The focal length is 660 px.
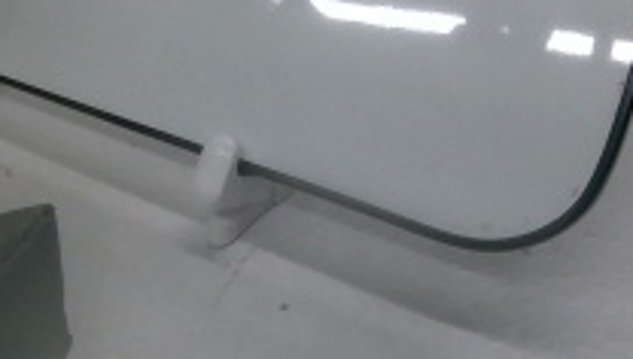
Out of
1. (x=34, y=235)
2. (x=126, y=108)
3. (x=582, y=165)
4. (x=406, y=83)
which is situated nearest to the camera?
(x=34, y=235)

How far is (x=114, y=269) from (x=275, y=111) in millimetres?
73

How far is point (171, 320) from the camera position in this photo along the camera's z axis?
0.192 meters

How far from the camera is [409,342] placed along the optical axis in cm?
18.2

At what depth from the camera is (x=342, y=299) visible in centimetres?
19.5

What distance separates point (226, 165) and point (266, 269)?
35 mm

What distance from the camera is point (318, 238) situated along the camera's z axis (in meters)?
0.217

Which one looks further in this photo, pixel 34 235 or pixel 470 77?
pixel 470 77

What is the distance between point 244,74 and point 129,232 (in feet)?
0.222

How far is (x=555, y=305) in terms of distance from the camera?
0.621 feet

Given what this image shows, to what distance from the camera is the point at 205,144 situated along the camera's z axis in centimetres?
21.0

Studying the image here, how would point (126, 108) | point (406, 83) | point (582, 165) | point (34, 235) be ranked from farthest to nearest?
point (126, 108), point (406, 83), point (582, 165), point (34, 235)

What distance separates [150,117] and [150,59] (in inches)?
0.79

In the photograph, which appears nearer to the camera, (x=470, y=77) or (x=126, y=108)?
(x=470, y=77)

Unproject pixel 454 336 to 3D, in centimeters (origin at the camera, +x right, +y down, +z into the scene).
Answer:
(3.8, 4.3, 18.3)

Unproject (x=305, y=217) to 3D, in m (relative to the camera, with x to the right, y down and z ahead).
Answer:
(-0.004, 0.013, 0.225)

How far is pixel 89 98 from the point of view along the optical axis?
23.4 centimetres

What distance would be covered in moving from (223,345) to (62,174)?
11.0 centimetres

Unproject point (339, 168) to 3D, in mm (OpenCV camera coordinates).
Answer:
(6, -3, 190)

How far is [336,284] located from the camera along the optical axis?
7.90 inches

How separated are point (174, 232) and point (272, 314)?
5.1cm

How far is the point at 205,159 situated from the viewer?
0.205 meters

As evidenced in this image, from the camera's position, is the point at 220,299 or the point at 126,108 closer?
the point at 220,299
